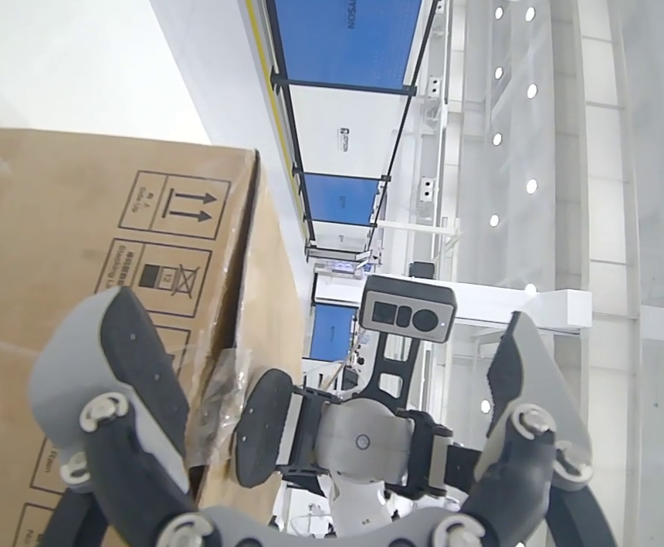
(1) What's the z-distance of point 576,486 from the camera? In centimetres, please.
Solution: The camera is 7 cm from point 576,486.
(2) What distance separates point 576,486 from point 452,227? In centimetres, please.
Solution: About 854 cm.
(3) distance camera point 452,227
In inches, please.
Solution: Maybe 321 in.
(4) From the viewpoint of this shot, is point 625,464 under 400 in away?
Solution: Yes.
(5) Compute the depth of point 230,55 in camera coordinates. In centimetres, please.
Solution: 209 cm, roughly.
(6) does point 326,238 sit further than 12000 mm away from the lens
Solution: No.
